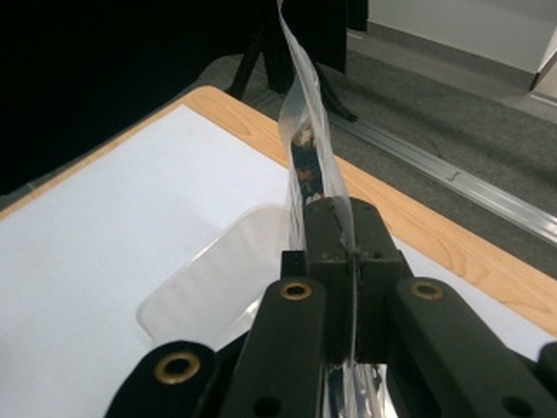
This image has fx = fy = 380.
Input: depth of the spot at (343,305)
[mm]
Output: The depth is 81 mm.
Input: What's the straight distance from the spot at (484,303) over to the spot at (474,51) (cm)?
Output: Best guess: 148.4 cm.
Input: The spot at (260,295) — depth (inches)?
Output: 13.3 in from the camera.
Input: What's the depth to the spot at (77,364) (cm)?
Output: About 32.8 cm.
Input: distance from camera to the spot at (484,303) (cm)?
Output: Depth: 31.3 cm.
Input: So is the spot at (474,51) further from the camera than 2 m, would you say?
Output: no
